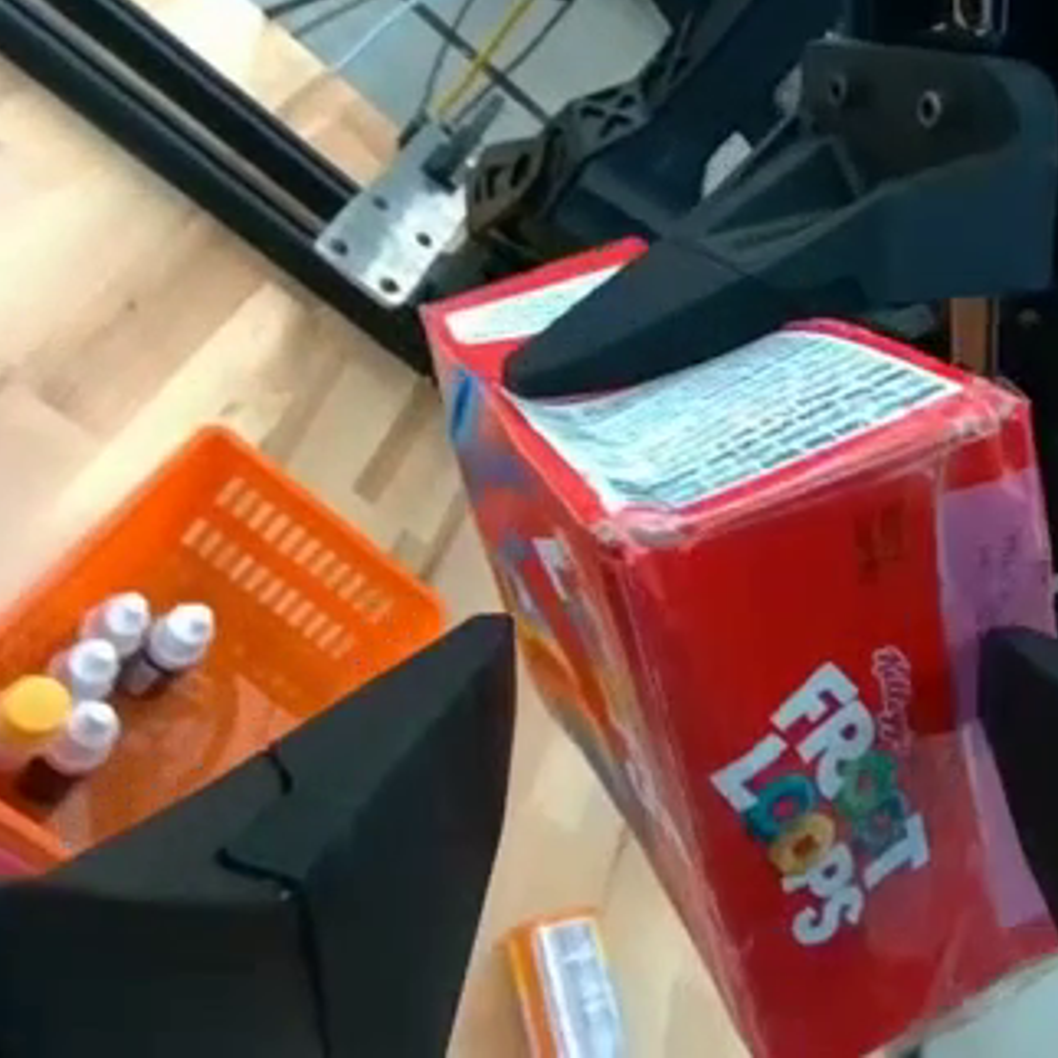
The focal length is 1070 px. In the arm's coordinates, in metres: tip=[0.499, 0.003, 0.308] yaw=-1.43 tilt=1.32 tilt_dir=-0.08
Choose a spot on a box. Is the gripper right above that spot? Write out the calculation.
Box: at (830, 696)
Where the gripper would land: (755, 664)
Error right in the picture ~ 0.001 m
Error up in the picture ~ -0.009 m
Picture right, in the arm's axes = (cos(yaw), sin(yaw)) = (cos(-1.43), sin(-1.43)) = (0.140, -0.990)
Picture up, in the arm's axes = (-sin(yaw), cos(yaw)) = (0.990, 0.140)
Move = error right * picture right + error up * picture up = 0.001 * (0.140, -0.990) + (-0.009) * (0.990, 0.140) = (-0.009, -0.002) m
New position = tip + move = (0.499, 0.003) + (-0.009, -0.002) = (0.490, 0.001) m
Distance to move = sqrt((-0.009)**2 + (-0.002)**2) = 0.009 m
Lined up (within 0.02 m)? 0.009 < 0.02, so yes
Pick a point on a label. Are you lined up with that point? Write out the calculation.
Label: at (797, 401)
Where the gripper would land: (755, 664)
Error right in the picture ~ -0.009 m, ignoring height (the point only appears right of the landing spot because of the viewpoint)
Error up in the picture ~ 0.020 m
Picture right, in the arm's axes = (cos(yaw), sin(yaw)) = (cos(-1.43), sin(-1.43)) = (0.140, -0.990)
Picture up, in the arm's axes = (-sin(yaw), cos(yaw)) = (0.990, 0.140)
Move = error right * picture right + error up * picture up = -0.009 * (0.140, -0.990) + 0.020 * (0.990, 0.140) = (0.019, 0.012) m
New position = tip + move = (0.499, 0.003) + (0.019, 0.012) = (0.518, 0.015) m
Distance to move = sqrt(0.019**2 + 0.012**2) = 0.022 m
Lined up (within 0.02 m)? 0.022 >= 0.02, so no
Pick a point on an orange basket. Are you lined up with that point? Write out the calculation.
Orange basket: at (283, 591)
Where the gripper would land: (755, 664)
Error right in the picture ~ 0.017 m, ignoring height (the point only appears left of the landing spot because of the viewpoint)
Error up in the picture ~ 0.213 m
Picture right, in the arm's axes = (cos(yaw), sin(yaw)) = (cos(-1.43), sin(-1.43)) = (0.140, -0.990)
Picture up, in the arm's axes = (-sin(yaw), cos(yaw)) = (0.990, 0.140)
Move = error right * picture right + error up * picture up = 0.017 * (0.140, -0.990) + 0.213 * (0.990, 0.140) = (0.213, 0.013) m
New position = tip + move = (0.499, 0.003) + (0.213, 0.013) = (0.712, 0.016) m
Distance to move = sqrt(0.213**2 + 0.013**2) = 0.213 m
Lined up (within 0.02 m)? 0.213 >= 0.02, so no
